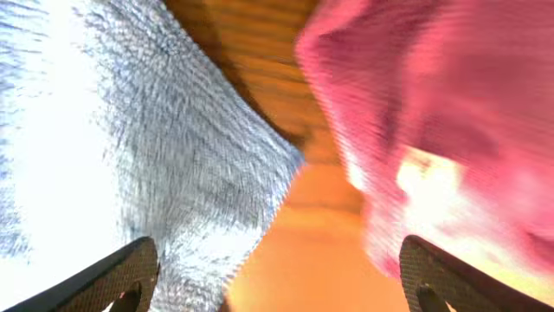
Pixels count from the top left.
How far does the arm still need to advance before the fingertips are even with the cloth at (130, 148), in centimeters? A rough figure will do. 4
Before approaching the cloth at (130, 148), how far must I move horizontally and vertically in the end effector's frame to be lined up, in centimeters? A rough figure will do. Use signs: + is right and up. [-6, 2]
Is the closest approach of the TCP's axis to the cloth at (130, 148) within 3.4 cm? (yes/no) no
